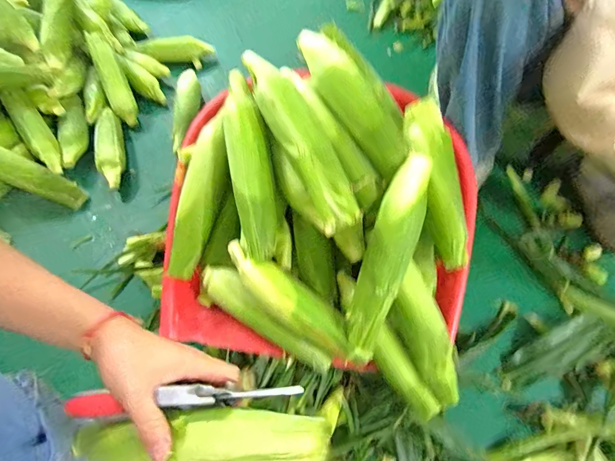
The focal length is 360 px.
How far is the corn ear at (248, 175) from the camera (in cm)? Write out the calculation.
Edges: (236, 68), (265, 260)
True size: about 24.9 cm
Apparent size = sqrt((265 - 236)^2 + (260 - 68)^2) = 194 px
Depth = focal length * true size / apparent size = 360 * 24.9 / 194 = 46.2 cm
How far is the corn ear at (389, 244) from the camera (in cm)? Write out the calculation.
Edges: (423, 154), (349, 360)
True size: about 27.6 cm
Apparent size = sqrt((423 - 349)^2 + (360 - 154)^2) = 219 px
Depth = focal length * true size / apparent size = 360 * 27.6 / 219 = 45.4 cm
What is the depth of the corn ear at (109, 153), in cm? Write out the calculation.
Edges: (110, 108), (110, 188)
True size: about 17.5 cm
Apparent size = 188 - 108 = 80 px
Depth = focal length * true size / apparent size = 360 * 17.5 / 80 = 78.8 cm
